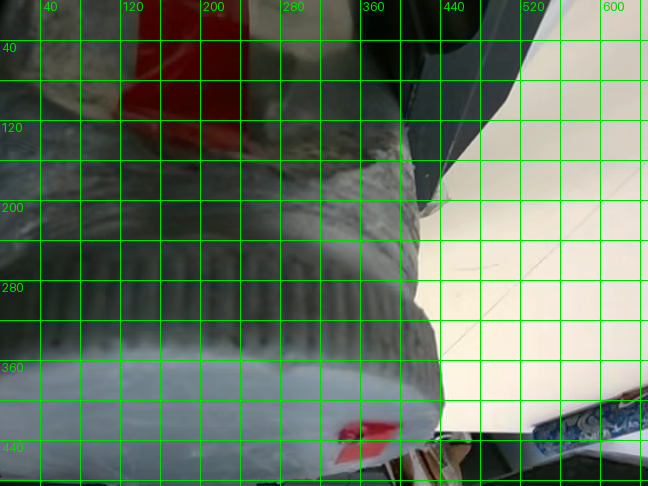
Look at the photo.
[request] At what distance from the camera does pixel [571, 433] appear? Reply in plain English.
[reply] From the viewpoint of this photo, pixel [571, 433] is 0.765 m away.
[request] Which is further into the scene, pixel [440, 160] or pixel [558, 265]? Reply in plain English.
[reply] Depth comparison of pixel [440, 160] and pixel [558, 265]: the farther is pixel [558, 265].
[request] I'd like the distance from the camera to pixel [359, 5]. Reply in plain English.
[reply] In this image, the depth of pixel [359, 5] is roughly 0.070 m.
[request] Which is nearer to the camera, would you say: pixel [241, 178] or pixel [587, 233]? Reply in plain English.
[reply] In this photo, of pixel [241, 178] and pixel [587, 233], the one closer to the camera is pixel [241, 178].
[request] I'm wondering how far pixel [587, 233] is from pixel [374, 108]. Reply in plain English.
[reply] The distance separating pixel [374, 108] and pixel [587, 233] is roughly 0.367 m.
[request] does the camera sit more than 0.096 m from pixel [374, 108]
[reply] No
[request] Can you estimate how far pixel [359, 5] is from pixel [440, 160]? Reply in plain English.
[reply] Measured point to point, pixel [440, 160] and pixel [359, 5] are 0.022 m apart.
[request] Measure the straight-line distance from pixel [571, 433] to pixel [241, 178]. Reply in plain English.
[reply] Measured in 3D, the distance from pixel [571, 433] to pixel [241, 178] is 0.833 m.
